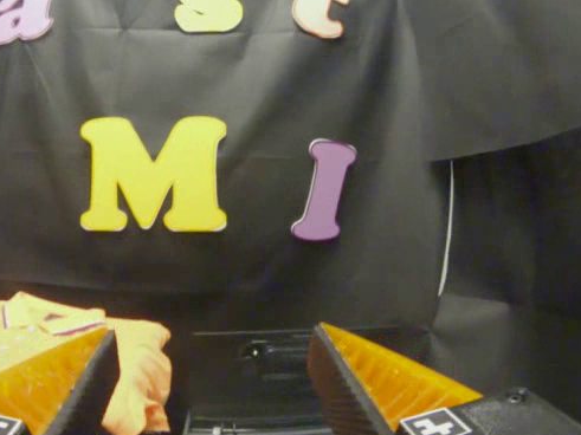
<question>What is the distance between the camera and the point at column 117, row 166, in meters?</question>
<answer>I'd estimate 0.850 m.</answer>
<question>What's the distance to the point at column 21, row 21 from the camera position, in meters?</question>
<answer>Looks like 0.738 m.</answer>
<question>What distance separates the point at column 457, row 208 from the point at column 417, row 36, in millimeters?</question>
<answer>Close to 610 mm.</answer>
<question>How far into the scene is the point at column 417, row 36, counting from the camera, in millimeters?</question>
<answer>Estimated at 1014 mm.</answer>
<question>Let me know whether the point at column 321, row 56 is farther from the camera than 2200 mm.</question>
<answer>No</answer>
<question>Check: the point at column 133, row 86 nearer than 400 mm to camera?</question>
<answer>No</answer>
